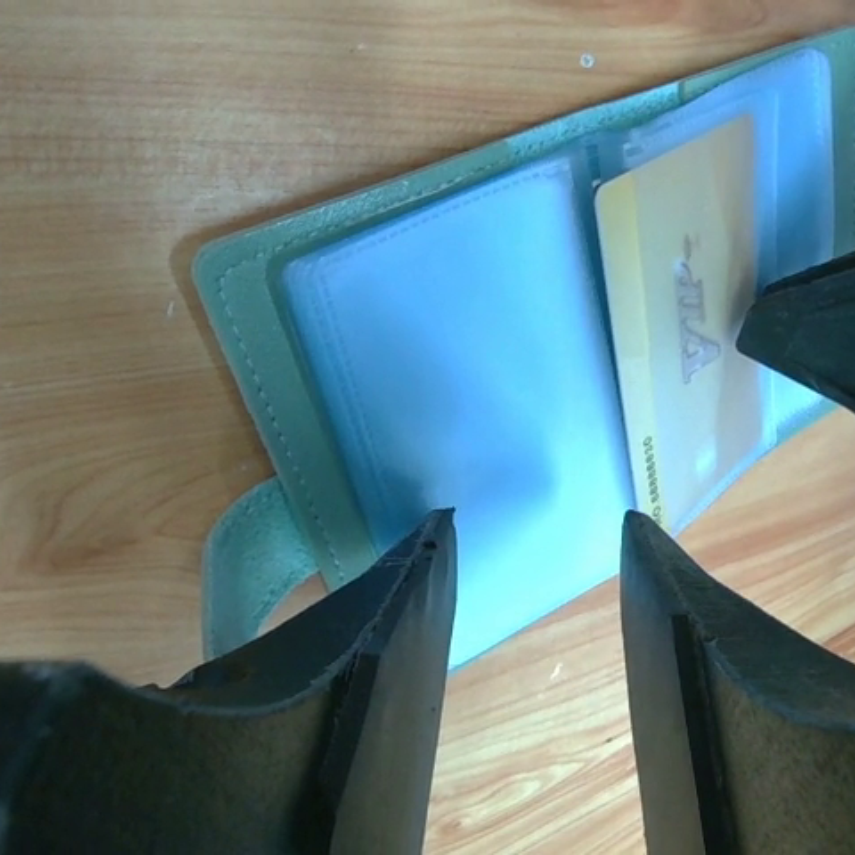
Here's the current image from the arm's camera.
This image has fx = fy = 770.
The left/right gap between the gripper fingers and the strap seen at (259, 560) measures 4.8 cm left.
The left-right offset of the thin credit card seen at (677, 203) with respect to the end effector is 2.9 cm right.
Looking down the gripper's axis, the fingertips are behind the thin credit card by 5.4 cm.
